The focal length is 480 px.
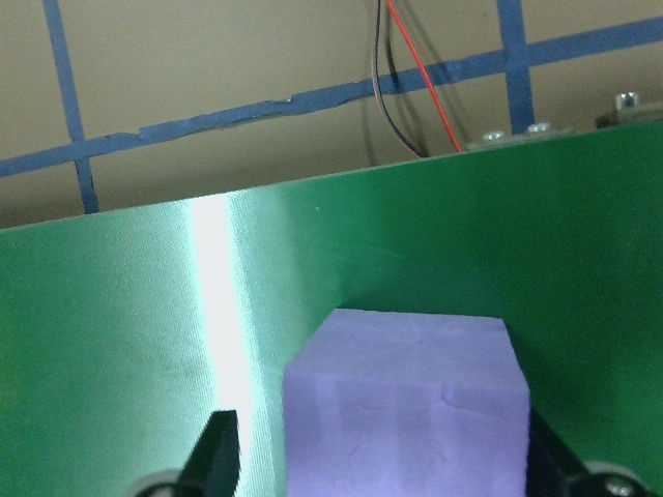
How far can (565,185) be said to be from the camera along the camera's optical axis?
15.0 centimetres

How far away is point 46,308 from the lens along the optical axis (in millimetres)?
207

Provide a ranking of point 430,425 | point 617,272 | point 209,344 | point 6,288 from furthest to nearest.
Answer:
point 6,288 → point 209,344 → point 617,272 → point 430,425

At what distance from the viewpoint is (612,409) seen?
0.158m

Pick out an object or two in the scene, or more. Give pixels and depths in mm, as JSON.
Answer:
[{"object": "purple block", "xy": [404, 404], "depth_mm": 122}]

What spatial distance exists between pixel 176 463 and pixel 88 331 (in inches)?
2.65

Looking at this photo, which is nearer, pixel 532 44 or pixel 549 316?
pixel 549 316

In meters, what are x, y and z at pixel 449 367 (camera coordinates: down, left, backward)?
(0.032, -0.030, -0.128)

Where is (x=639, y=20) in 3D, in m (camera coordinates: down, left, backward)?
(-0.095, -0.127, -0.199)

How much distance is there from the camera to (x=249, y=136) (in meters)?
0.249

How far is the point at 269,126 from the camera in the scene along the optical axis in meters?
0.245

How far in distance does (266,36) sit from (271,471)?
20.1 centimetres

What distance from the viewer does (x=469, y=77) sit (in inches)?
8.60

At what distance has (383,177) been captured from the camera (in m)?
0.163

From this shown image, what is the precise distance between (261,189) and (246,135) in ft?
0.281

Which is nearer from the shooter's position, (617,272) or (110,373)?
(617,272)

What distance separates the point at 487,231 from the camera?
0.519ft

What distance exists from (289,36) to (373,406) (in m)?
0.186
